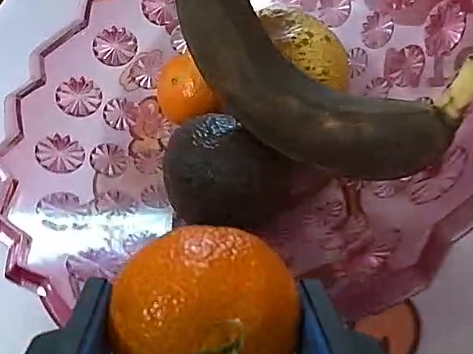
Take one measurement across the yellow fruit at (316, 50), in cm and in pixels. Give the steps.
Real size ≈ 5.3 cm
Edges: (266, 9), (349, 77)
Apparent size = √((349 − 266)² + (77 − 9)²) = 107 px
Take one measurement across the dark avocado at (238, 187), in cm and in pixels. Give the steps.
Real size ≈ 6.0 cm
Edges: (168, 144), (280, 213)
Apparent size = √((280 − 168)² + (213 − 144)²) = 132 px
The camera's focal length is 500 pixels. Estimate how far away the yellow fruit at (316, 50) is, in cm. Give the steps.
Depth = focal length × real size / apparent size = 500 × 5.3 / 107 = 24.8 cm
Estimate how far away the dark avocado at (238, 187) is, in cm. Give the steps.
Depth = focal length × real size / apparent size = 500 × 6.0 / 132 = 22.7 cm
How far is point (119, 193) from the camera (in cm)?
27.1
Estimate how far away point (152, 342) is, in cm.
9.7
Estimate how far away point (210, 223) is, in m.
0.217
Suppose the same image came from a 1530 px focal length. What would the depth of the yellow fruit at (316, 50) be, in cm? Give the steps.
Depth = focal length × real size / apparent size = 1530 × 5.3 / 107 = 75.8 cm
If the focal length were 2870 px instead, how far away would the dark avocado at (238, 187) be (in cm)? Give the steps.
Depth = focal length × real size / apparent size = 2870 × 6.0 / 132 = 130.5 cm
